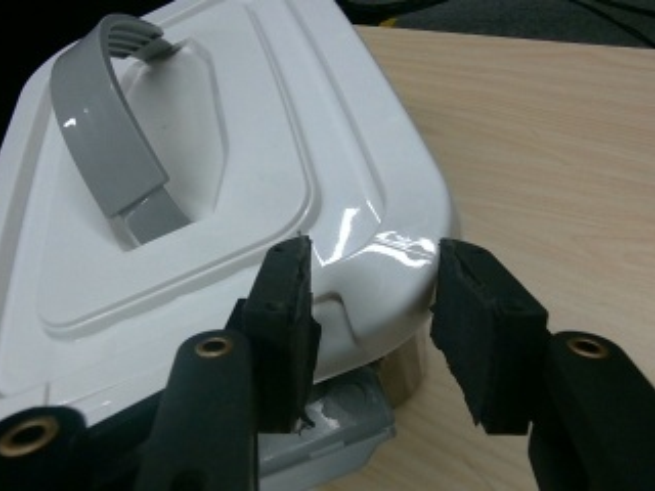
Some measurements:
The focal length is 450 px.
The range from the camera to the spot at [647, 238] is 23 centimeters.
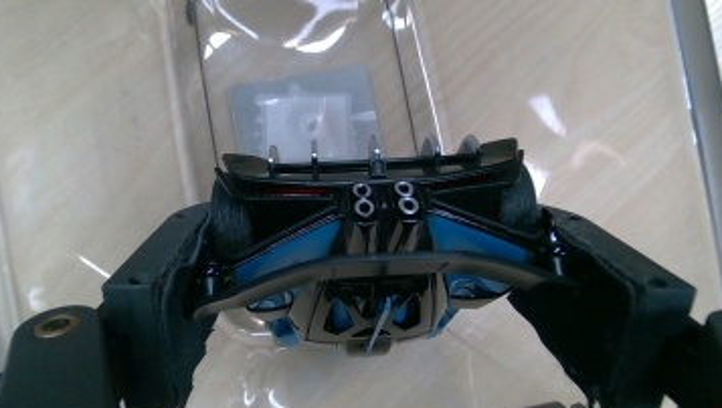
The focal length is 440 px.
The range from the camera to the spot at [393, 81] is 23 centimeters.
